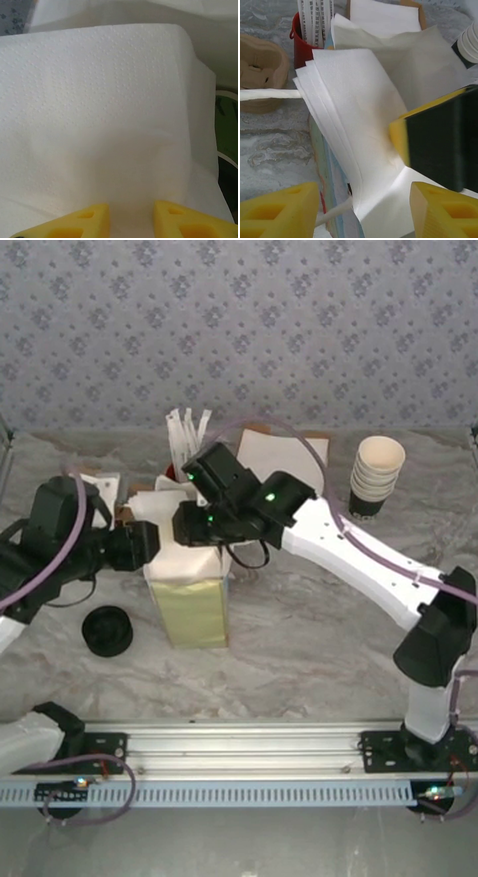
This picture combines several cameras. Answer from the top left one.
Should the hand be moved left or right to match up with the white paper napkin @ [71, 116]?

left

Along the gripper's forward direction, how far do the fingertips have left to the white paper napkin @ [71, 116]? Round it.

~1 centimetre

